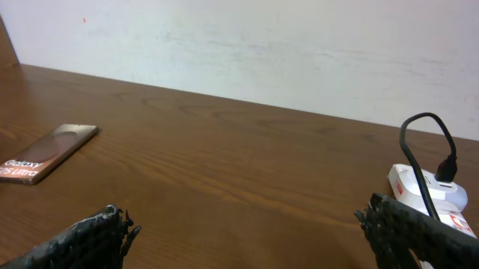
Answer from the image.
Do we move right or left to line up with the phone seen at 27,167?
That's left.

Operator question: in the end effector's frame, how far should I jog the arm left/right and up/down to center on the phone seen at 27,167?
Shift 30.9 centimeters to the left and 12.1 centimeters down.

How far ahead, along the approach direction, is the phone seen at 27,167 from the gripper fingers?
Roughly 22.5 centimeters ahead of the tips.

